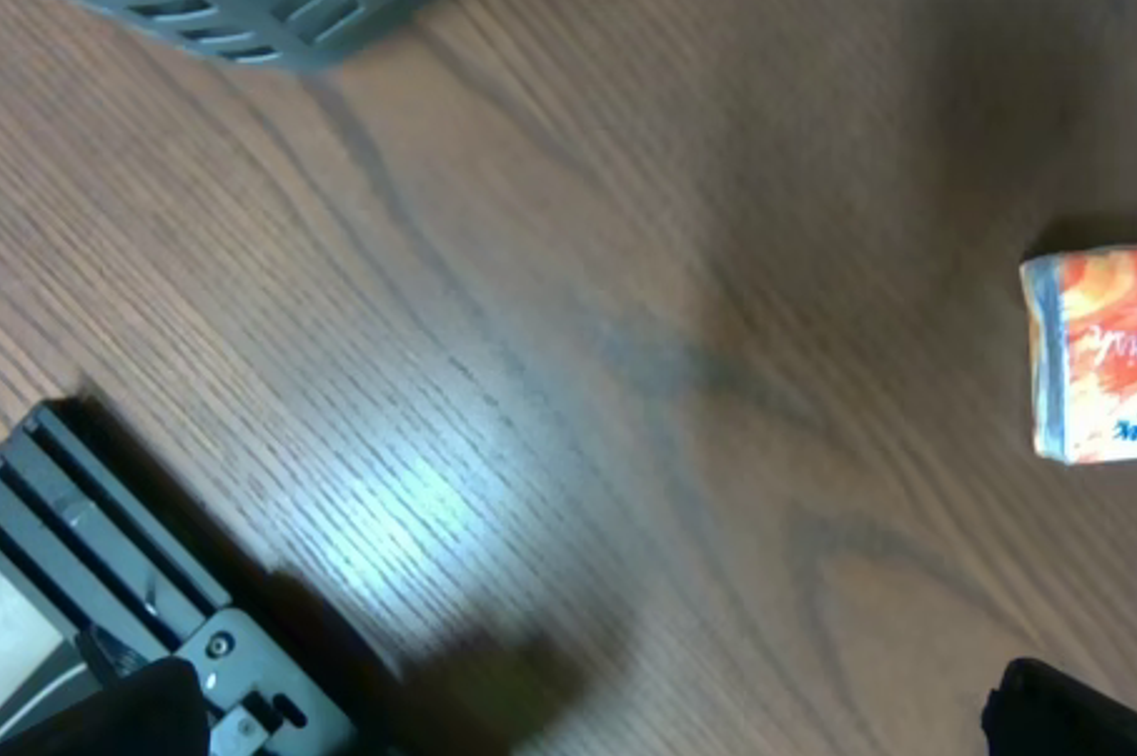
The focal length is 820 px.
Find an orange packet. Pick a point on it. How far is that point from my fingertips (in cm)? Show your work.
Where the fingertips would meet: at (582, 710), depth ≈ 9.5 cm
Orange packet: at (1115, 296), depth ≈ 26.9 cm
Ahead = object depth - fingertip depth = 26.9 - 9.5 = 17.4 cm
Right of the fingertips ≈ 17.6 cm
Down from the fingertips ≈ -7.6 cm
Straight-line distance = √(ahead² + right² + down²) = √(17.4² + 17.6² + (-7.6)²) = 25.9 cm
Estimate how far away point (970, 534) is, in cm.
31.0
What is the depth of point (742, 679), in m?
0.318
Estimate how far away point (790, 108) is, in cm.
30.2
